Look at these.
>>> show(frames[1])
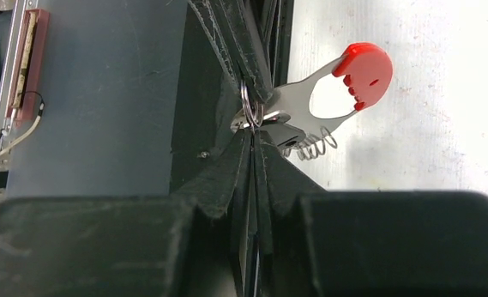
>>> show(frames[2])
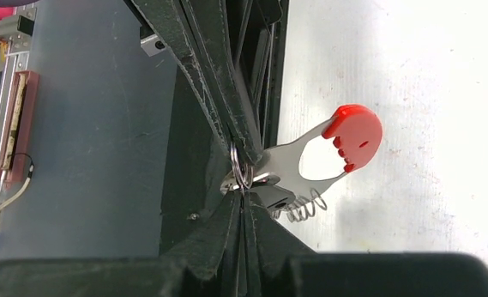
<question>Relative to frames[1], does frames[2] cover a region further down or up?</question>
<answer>Up</answer>
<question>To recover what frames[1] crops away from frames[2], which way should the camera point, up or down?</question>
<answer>Up</answer>
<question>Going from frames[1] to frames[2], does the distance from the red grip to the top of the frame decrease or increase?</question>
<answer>Increase</answer>
